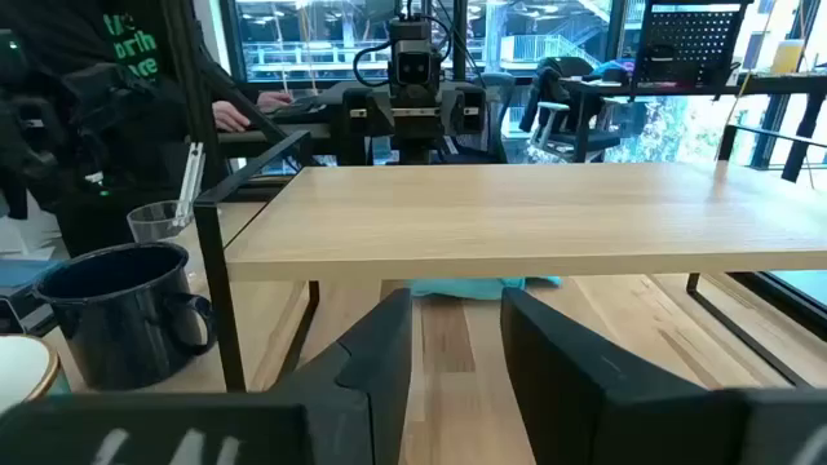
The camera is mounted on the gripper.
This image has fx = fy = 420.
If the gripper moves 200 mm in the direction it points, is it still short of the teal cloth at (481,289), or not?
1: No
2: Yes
2: Yes

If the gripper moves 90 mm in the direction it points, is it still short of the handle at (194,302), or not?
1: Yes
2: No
1: Yes

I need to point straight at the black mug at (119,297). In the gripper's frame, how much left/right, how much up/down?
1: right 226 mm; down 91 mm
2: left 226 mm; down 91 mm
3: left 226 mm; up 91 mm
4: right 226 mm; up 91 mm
2: left 226 mm; down 91 mm

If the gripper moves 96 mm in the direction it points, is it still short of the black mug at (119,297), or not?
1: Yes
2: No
1: Yes

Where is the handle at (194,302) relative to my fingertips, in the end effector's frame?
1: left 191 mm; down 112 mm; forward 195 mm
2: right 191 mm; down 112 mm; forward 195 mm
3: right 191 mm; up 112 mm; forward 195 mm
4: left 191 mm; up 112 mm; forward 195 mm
1: left 191 mm; down 112 mm; forward 195 mm

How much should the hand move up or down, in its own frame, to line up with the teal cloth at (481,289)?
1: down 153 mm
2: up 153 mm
1: down 153 mm

